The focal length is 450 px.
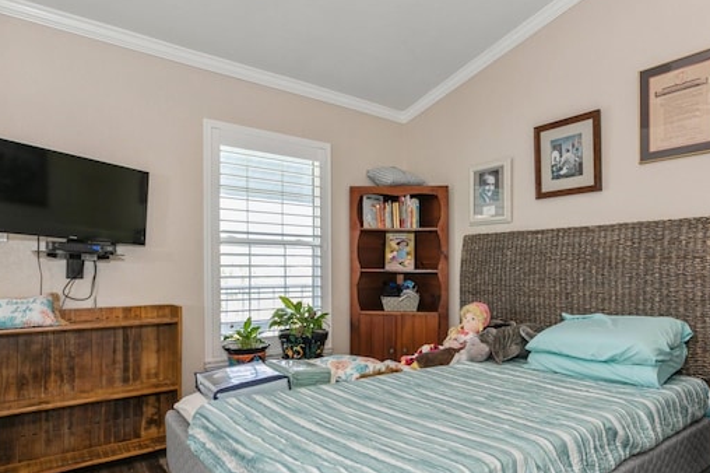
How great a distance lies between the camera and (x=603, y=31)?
2790mm

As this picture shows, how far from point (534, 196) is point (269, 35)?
214 cm

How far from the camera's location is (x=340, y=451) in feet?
4.26

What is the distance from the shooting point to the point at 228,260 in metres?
3.31

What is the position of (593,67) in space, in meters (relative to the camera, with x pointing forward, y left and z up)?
(2.83, -1.51, 1.06)

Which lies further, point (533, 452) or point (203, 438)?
point (203, 438)

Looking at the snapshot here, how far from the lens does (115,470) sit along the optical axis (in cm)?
253

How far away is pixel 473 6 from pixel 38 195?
282 centimetres

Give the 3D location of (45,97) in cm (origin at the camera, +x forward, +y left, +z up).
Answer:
(274, 183, 82)

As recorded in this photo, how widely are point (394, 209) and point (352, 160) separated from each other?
614mm

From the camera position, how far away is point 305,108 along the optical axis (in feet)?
12.4

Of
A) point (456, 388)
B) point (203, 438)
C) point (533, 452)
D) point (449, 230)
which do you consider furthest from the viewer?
point (449, 230)

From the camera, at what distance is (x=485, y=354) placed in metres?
2.64

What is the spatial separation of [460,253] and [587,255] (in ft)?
3.69

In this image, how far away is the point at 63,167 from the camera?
8.45ft

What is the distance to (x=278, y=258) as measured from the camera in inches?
140

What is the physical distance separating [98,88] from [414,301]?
268 centimetres

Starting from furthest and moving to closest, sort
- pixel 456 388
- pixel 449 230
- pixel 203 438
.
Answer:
pixel 449 230 > pixel 456 388 > pixel 203 438

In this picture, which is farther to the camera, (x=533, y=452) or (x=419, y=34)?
(x=419, y=34)

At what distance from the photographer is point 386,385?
2070 mm

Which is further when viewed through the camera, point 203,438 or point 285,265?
point 285,265

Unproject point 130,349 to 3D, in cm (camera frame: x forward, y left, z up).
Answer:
(278, 139, -70)

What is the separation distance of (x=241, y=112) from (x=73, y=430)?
238 cm
